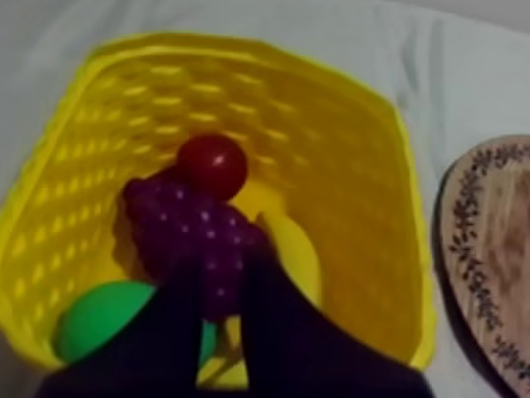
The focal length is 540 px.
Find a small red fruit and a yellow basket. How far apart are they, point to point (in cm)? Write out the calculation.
Small red fruit: at (211, 165), depth ~ 33.9 cm
Yellow basket: at (356, 155), depth ~ 32.1 cm
Offset in the image plane ~ 8.9 cm
Depth offset = 33.9 - 32.1 = 1.8 cm
Distance = sqrt(offset in the image plane**2 + depth offset**2) = sqrt(8.9**2 + 1.8**2) = 9.1 cm
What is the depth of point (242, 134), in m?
0.37
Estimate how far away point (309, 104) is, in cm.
34.4
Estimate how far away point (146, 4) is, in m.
0.58
